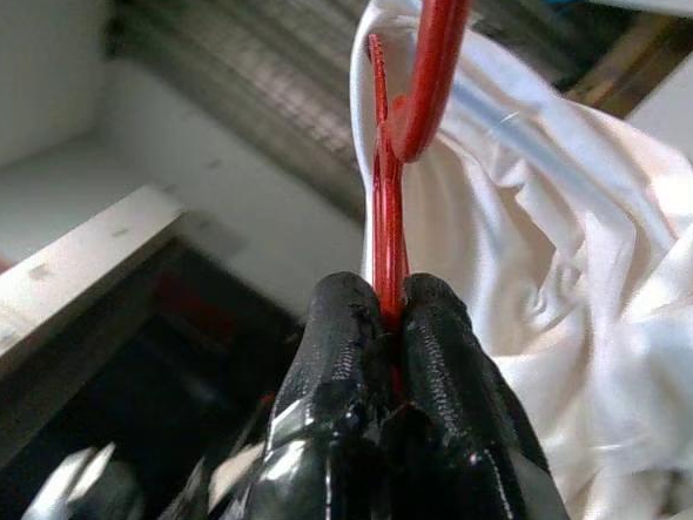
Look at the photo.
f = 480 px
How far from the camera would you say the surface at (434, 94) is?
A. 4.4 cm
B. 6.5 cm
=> B
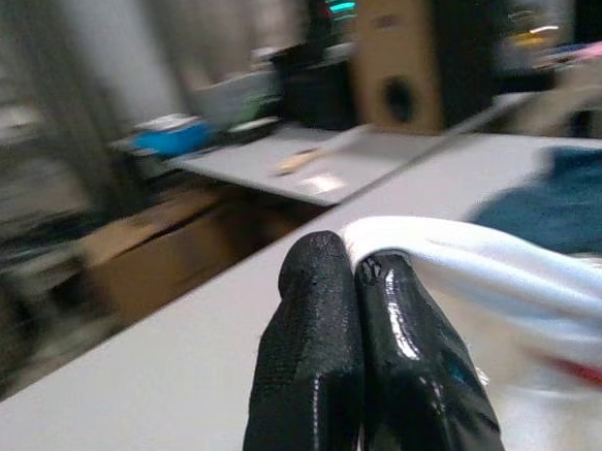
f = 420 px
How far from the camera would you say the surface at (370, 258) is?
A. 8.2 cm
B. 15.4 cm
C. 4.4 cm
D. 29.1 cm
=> A
